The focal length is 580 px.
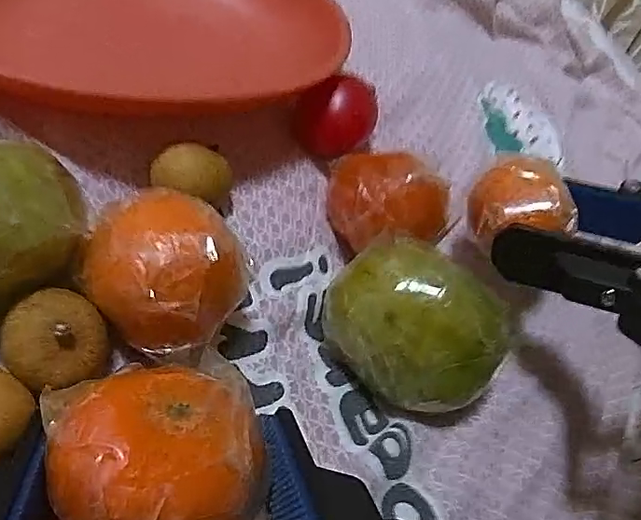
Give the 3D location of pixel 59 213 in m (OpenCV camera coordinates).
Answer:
(-0.057, -0.011, 0.117)

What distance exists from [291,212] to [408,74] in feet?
0.344

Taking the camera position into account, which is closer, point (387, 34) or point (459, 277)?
point (459, 277)

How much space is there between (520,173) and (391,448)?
3.70 inches

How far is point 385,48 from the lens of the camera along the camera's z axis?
0.251 m

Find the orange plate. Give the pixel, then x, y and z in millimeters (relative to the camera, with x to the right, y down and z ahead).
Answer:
[11,45], at (-99, -75, 163)

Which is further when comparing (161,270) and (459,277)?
(459,277)

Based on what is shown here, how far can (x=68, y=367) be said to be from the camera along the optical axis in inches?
4.48

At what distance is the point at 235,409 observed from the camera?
4.02 inches

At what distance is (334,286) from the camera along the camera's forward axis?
0.529 feet

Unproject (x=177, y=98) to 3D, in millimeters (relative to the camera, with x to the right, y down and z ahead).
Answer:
(-37, -44, 146)

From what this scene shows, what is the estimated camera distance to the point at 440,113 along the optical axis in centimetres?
24.0

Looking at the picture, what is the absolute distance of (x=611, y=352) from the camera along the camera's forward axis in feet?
0.706

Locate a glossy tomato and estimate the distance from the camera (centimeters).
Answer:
[335, 115], 18.8 centimeters

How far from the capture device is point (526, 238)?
166 millimetres

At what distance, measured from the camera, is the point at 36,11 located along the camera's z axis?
0.178 m

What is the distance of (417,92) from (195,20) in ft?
0.320

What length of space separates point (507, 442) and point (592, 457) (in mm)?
49

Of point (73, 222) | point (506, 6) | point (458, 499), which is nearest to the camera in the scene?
point (73, 222)
